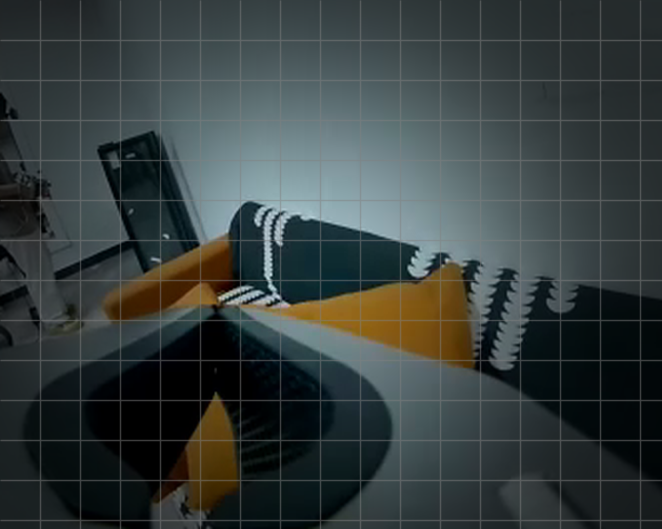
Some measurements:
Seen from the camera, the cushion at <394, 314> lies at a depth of 21.4 inches.
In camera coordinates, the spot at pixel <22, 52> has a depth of 44.3 inches.
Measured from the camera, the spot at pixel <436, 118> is 20.2 inches away.
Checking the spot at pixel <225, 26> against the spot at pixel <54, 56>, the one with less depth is the spot at pixel <225, 26>.
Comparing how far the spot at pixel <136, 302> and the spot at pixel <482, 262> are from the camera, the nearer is the spot at pixel <482, 262>.
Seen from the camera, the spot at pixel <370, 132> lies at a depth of 24.4 inches.
